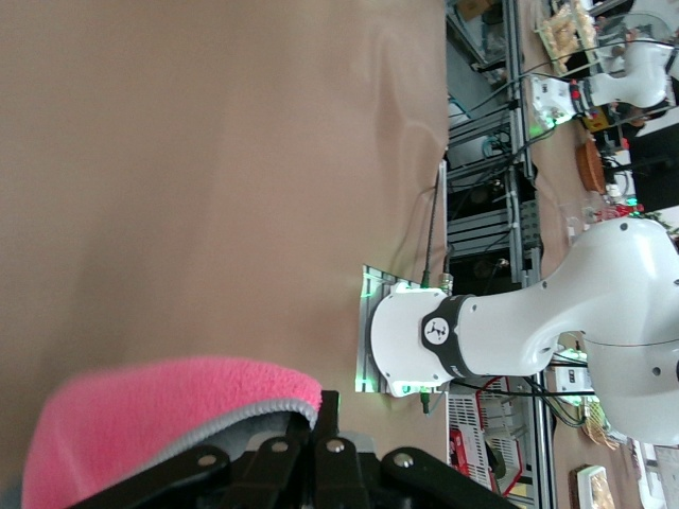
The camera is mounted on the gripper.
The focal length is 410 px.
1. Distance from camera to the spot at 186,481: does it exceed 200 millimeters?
No.
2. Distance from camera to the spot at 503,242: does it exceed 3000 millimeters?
No.
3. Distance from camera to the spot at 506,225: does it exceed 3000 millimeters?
No.
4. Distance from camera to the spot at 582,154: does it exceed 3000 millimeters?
No.
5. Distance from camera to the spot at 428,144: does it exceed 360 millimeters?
Yes.
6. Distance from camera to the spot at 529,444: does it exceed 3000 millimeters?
No.
